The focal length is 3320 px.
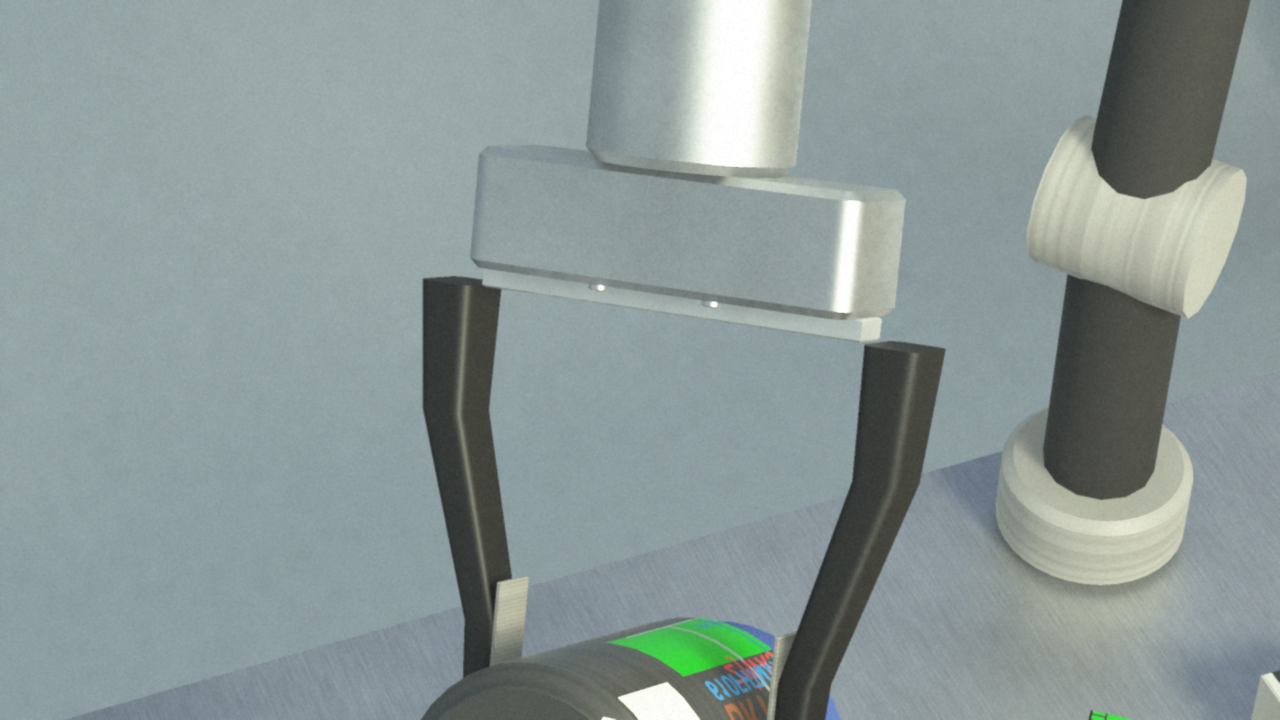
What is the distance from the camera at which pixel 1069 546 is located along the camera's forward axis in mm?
1264

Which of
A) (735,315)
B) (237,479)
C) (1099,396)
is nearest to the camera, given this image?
(735,315)

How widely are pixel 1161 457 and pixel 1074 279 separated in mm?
109

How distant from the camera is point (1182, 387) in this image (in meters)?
2.428

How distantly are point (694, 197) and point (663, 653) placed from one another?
123 mm

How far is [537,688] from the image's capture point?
0.847 meters

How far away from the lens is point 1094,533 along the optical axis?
125.7 centimetres

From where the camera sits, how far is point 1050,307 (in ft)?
8.168

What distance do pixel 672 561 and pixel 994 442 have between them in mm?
1124

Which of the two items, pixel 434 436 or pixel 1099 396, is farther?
pixel 1099 396

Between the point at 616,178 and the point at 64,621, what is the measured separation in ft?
4.732

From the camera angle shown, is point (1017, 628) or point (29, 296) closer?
point (1017, 628)

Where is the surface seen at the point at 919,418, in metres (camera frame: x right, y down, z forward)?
(0.072, 0.015, 0.853)

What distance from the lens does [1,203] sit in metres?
2.558

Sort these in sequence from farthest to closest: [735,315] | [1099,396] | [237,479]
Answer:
[237,479] > [1099,396] > [735,315]

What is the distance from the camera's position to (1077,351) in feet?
4.013

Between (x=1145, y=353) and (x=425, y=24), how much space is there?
1581 mm

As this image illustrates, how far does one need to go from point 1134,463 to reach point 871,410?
0.426m

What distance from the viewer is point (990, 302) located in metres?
2.493

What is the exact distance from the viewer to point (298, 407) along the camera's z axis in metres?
2.399

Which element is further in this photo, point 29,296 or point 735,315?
point 29,296

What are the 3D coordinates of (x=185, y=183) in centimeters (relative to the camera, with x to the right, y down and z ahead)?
(-35.3, -13.7, 257.8)

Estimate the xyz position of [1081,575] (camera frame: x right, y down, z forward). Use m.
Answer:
(0.169, 0.083, 1.273)
